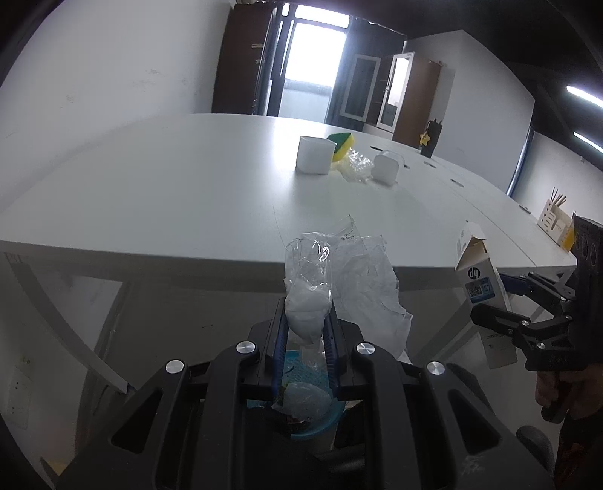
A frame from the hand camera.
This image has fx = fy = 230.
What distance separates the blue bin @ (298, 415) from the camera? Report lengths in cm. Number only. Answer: 56.1
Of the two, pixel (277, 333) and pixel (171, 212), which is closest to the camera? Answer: pixel (277, 333)
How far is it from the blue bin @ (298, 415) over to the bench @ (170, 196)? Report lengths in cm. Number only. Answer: 65.4
